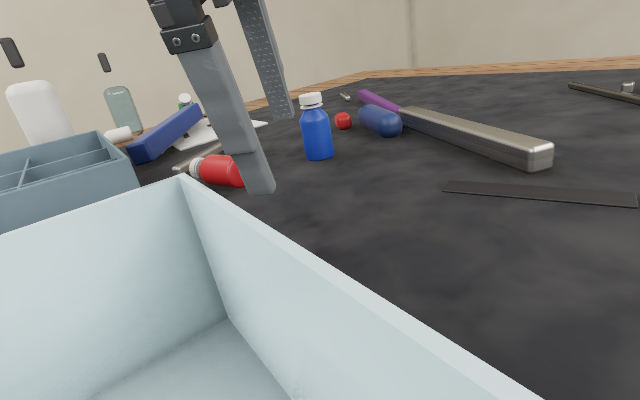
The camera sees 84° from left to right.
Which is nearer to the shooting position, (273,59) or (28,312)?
(28,312)

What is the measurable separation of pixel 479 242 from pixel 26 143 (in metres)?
1.645

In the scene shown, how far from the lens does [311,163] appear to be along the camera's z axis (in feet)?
1.130

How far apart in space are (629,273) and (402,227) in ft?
0.330

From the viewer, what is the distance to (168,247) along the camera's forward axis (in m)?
0.135

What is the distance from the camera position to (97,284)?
0.405ft

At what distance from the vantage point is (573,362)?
114 mm

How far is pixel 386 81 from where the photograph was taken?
0.765 meters

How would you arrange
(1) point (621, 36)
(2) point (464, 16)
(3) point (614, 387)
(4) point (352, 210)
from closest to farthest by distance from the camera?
(3) point (614, 387), (4) point (352, 210), (1) point (621, 36), (2) point (464, 16)

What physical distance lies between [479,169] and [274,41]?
17.7 centimetres

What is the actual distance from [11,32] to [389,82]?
133.6 centimetres

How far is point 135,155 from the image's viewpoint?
444 millimetres

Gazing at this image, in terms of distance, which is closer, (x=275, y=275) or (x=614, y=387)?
(x=275, y=275)

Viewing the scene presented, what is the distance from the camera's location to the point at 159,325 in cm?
14.0

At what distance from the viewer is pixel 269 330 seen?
0.346 feet

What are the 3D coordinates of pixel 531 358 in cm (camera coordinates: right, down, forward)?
(7.0, 5.2, 11.8)

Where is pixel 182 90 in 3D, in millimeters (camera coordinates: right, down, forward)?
(-610, -486, 1589)

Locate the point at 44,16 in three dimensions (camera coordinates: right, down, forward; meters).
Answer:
(-0.974, -0.649, 1.266)

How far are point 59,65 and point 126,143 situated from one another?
95.9cm

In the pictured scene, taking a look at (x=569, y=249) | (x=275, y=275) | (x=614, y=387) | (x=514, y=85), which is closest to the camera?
(x=275, y=275)

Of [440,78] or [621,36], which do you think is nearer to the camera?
[440,78]

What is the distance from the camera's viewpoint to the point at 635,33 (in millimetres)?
1454

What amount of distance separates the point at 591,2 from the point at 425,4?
87.5 cm
